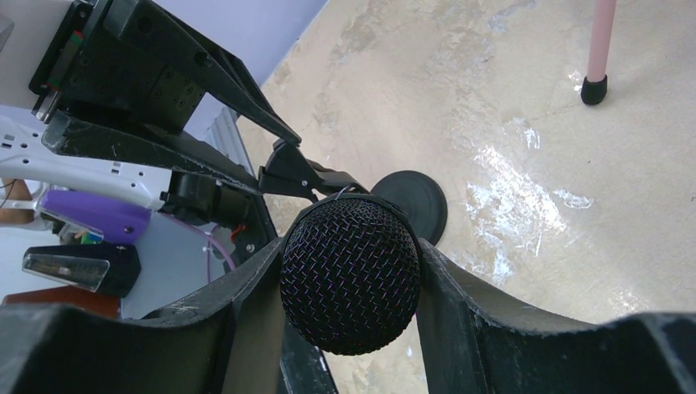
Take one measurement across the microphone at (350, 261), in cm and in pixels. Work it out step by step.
Actual size ~ 5.0 cm
Opposite edges: (348, 355), (352, 194)
Size in pixels = sqrt((352 - 348)**2 + (355 - 194)**2) = 161 px
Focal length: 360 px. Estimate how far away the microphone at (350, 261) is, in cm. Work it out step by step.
Distance from the camera = focal length * actual size / size in pixels = 360 * 5.0 / 161 = 11.2 cm
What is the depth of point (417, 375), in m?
0.065
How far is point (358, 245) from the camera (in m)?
0.105
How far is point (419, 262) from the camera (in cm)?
11.2
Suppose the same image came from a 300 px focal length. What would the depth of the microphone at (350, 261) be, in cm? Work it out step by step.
Distance from the camera = focal length * actual size / size in pixels = 300 * 5.0 / 161 = 9.3 cm
